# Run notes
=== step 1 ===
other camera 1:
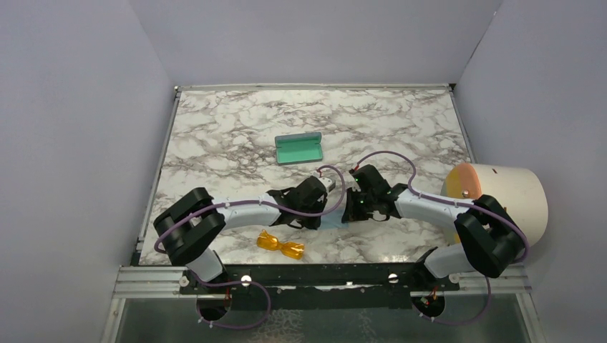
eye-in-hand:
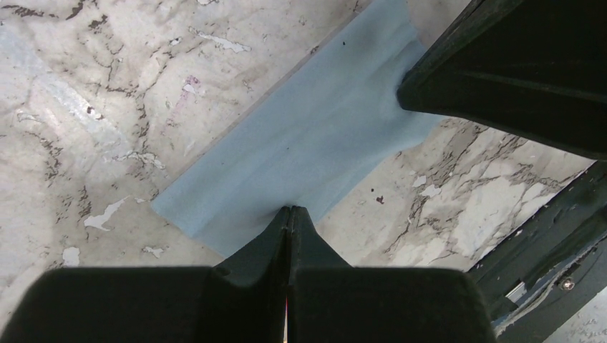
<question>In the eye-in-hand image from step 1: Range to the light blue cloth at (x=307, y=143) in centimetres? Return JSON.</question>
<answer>{"result_cm": 14.2}</answer>
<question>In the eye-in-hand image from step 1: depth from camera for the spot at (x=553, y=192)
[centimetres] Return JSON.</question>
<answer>{"result_cm": 20.7}</answer>
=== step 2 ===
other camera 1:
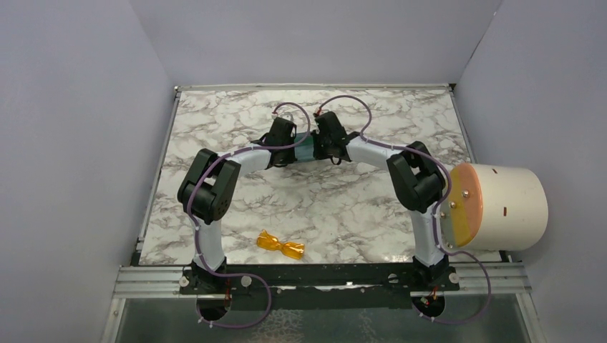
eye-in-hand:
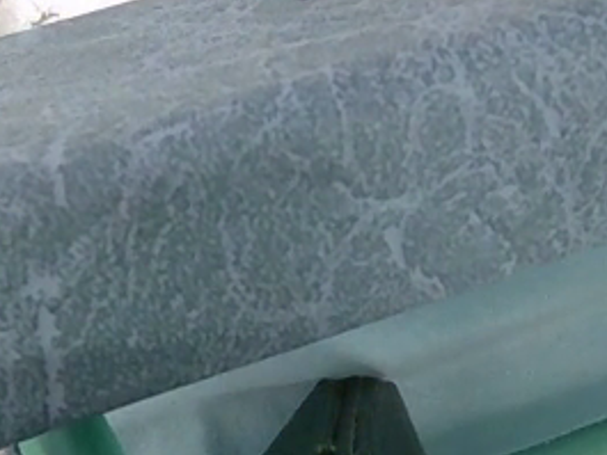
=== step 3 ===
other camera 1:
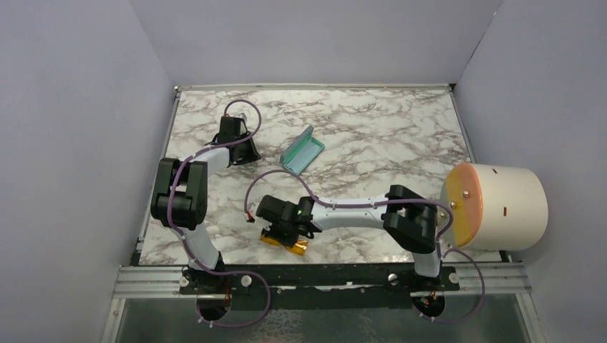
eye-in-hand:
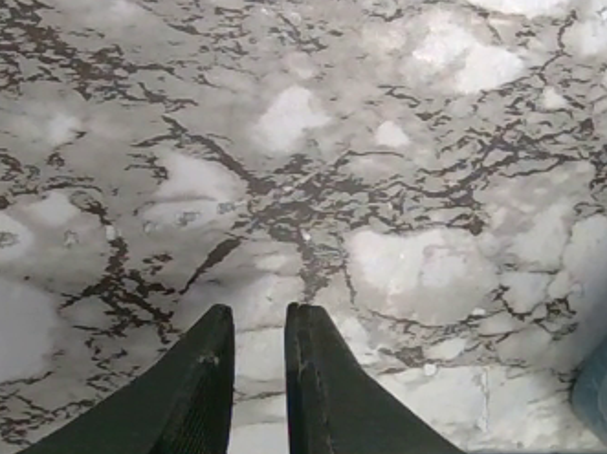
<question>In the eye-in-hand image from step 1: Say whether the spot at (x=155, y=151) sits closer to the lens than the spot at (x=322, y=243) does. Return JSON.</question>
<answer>{"result": false}</answer>
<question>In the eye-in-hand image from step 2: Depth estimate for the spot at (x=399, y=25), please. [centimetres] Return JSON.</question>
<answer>{"result_cm": 7.2}</answer>
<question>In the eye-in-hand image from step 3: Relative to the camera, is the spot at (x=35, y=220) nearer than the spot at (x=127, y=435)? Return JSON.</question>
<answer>{"result": false}</answer>
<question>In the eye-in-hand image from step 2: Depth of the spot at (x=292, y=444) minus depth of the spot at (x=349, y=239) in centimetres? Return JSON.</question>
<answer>{"result_cm": 4.8}</answer>
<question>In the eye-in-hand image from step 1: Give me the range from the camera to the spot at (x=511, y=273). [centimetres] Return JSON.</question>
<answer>{"result_cm": 22.3}</answer>
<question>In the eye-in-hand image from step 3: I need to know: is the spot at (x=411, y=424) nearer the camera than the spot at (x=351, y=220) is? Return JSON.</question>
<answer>{"result": true}</answer>
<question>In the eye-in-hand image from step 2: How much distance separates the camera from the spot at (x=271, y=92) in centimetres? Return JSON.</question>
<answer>{"result_cm": 6.4}</answer>
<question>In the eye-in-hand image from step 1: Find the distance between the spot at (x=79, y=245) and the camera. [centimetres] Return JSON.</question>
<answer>{"result_cm": 13.0}</answer>
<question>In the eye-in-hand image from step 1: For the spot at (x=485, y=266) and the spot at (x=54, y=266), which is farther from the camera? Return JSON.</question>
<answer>{"result": "spot at (x=485, y=266)"}</answer>
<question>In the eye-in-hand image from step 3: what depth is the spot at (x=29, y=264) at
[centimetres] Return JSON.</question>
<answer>{"result_cm": 14.6}</answer>
